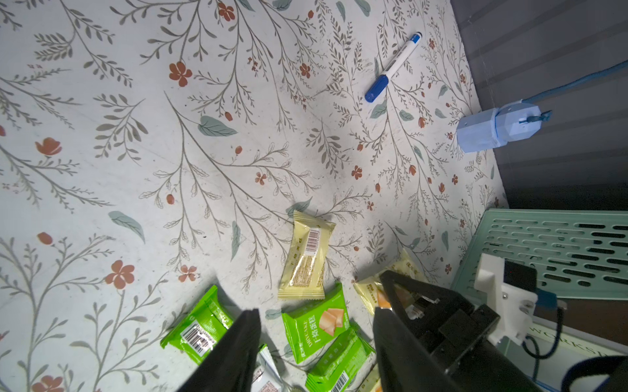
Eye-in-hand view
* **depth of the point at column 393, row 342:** 0.073 meters
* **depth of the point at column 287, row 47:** 0.242 meters
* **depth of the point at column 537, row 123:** 0.311 meters
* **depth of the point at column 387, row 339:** 0.078 meters
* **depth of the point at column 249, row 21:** 0.223 meters
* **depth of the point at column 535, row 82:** 0.383 meters
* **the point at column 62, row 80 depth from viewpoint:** 0.158 meters
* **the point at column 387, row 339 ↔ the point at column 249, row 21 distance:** 0.274 meters
